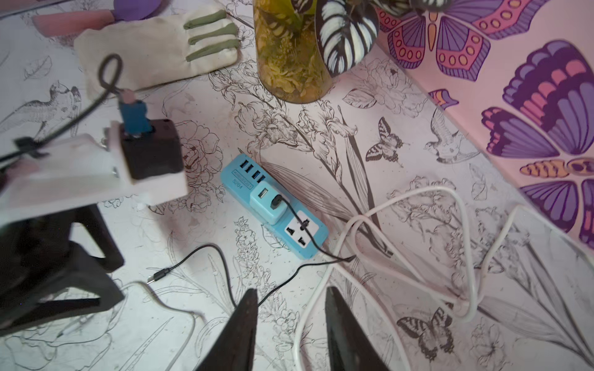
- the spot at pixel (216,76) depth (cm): 36.4
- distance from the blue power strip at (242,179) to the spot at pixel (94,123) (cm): 23.8
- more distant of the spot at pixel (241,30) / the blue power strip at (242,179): spot at pixel (241,30)
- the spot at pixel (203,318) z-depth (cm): 24.7
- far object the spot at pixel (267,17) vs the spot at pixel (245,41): spot at pixel (245,41)
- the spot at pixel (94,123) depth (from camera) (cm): 30.5
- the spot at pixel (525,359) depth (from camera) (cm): 28.7
